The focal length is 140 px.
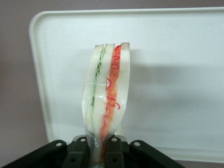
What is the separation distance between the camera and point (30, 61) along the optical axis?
24.3 cm

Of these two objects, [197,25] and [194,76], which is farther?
[194,76]

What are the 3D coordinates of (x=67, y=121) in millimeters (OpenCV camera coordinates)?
(-92, 72, 273)

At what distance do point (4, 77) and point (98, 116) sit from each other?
0.238 metres

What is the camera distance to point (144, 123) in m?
0.257

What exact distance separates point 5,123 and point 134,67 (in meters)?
0.298

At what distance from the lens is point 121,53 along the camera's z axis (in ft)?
0.542

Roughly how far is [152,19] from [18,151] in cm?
39.2

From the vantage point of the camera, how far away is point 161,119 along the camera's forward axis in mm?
252

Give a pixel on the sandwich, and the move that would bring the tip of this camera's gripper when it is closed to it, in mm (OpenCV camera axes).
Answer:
(106, 91), offset (6, -47, -25)

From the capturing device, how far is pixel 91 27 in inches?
8.47

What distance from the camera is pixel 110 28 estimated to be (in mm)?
213

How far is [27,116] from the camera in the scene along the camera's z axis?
0.280 meters

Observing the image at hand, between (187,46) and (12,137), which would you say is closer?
(187,46)

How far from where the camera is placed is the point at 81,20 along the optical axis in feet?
0.700

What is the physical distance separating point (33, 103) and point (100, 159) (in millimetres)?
216

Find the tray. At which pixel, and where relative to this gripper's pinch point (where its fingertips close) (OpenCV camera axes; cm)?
(175, 70), offset (11.4, -7.8, 5.8)

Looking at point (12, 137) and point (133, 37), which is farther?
point (12, 137)

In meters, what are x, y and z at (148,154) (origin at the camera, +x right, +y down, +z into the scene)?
(0.025, 0.049, 0.096)
